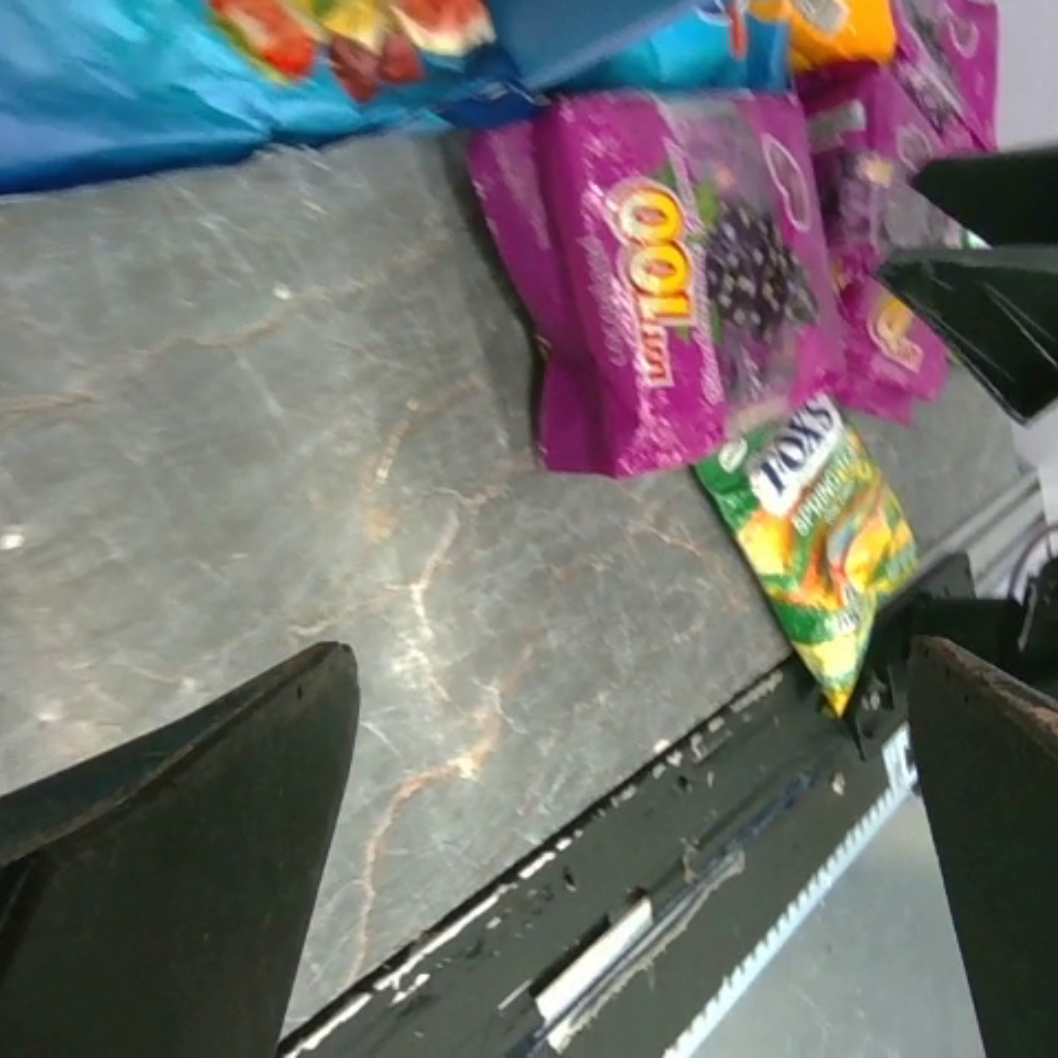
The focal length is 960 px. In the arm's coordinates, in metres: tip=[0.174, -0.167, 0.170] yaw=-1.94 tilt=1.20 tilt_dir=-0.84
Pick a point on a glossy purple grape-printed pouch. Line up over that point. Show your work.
Glossy purple grape-printed pouch: at (679, 188)
Going straight down, the gripper lands at: (166, 643)
Offset right in the picture ≈ 0.141 m
Offset up in the picture ≈ 0.157 m
Picture right, in the arm's axes = (cos(yaw), sin(yaw)) = (cos(-1.94), sin(-1.94)) = (-0.361, -0.933)
Picture up, in the arm's axes = (-sin(yaw), cos(yaw)) = (0.933, -0.361)
Move = offset right × picture right + offset up × picture up = 0.141 × (-0.361, -0.933) + 0.157 × (0.933, -0.361) = (0.096, -0.188) m
Target = tip + move = (0.174, -0.167) + (0.096, -0.188) = (0.270, -0.355) m
Distance to move = √(0.096² + (-0.188)²) = 0.211 m
Lined up to begin with (within 0.02 m)? 0.211 ≥ 0.02, so no
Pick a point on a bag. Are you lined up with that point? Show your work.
Bag: at (796, 483)
Going straight down, the gripper lands at: (166, 643)
Offset right in the picture ≈ 0.300 m
Offset up in the picture ≈ 0.074 m
Picture right, in the arm's axes = (cos(yaw), sin(yaw)) = (cos(-1.94), sin(-1.94)) = (-0.361, -0.933)
Picture up, in the arm's axes = (-sin(yaw), cos(yaw)) = (0.933, -0.361)
Move = offset right × picture right + offset up × picture up = 0.300 × (-0.361, -0.933) + 0.074 × (0.933, -0.361) = (-0.039, -0.307) m
Target = tip + move = (0.174, -0.167) + (-0.039, -0.307) = (0.135, -0.474) m
Distance to move = √((-0.039)² + (-0.307)²) = 0.309 m
Lined up (within 0.02 m)? 0.309 ≥ 0.02, so no
